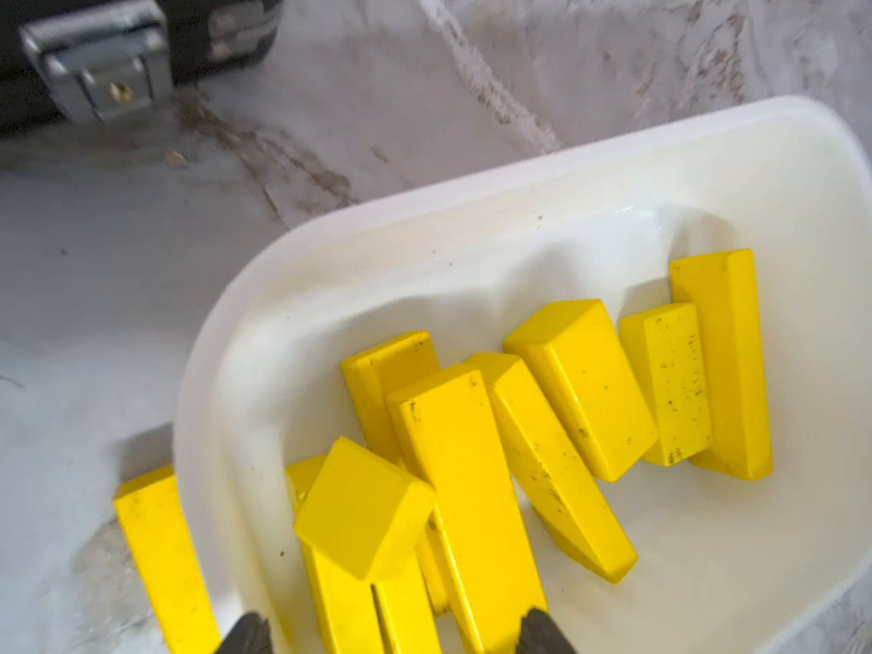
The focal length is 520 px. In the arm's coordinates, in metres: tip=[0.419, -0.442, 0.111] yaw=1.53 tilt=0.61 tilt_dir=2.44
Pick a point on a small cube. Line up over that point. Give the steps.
Small cube: pixel (363, 502)
Going straight down, the gripper lands at: (332, 550)
Error right in the picture: about 0.009 m
Error up in the picture: about 0.010 m
Picture right, in the arm's axes = (cos(yaw), sin(yaw)) = (cos(1.53), sin(1.53)) = (0.041, 0.999)
Picture up, in the arm's axes = (-sin(yaw), cos(yaw)) = (-0.999, 0.041)
Move = error right * picture right + error up * picture up = 0.009 * (0.041, 0.999) + 0.010 * (-0.999, 0.041) = (-0.010, 0.009) m
Goal = tip + move = (0.419, -0.442) + (-0.010, 0.009) = (0.409, -0.433) m
Length of the move = sqrt((-0.010)^2 + 0.009^2) = 0.013 m
Already lined up (within 0.02 m)? 0.013 < 0.02, so yes
